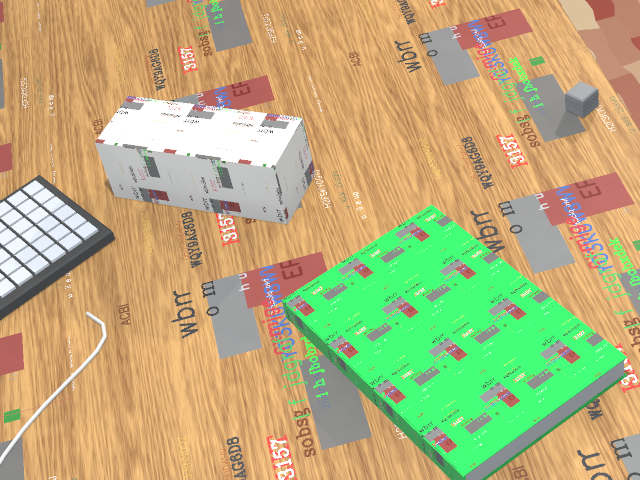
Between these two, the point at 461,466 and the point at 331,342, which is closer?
the point at 461,466

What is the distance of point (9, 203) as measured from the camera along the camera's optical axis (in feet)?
4.218

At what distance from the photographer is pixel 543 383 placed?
1010mm

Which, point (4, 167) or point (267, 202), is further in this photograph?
point (4, 167)

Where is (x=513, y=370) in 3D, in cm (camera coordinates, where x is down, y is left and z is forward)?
(10.3, -15.3, 102.4)

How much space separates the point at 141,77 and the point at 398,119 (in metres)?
0.305

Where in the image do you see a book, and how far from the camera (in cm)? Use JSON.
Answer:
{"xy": [454, 344], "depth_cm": 105.2}

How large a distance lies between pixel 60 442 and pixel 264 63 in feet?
1.669

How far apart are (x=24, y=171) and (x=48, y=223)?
4.49 inches

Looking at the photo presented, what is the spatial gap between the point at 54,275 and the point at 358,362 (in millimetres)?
325

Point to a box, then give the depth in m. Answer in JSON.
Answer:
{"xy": [207, 158], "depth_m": 1.193}

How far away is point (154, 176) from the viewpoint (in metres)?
1.241

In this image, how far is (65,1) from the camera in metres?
1.557

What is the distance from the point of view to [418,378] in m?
1.034

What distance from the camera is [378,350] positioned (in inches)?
41.78

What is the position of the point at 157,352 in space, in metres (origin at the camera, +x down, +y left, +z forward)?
(0.098, 0.142, 1.132)

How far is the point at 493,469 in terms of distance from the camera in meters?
0.987

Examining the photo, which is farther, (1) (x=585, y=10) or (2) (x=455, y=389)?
(1) (x=585, y=10)

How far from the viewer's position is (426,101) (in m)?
1.313
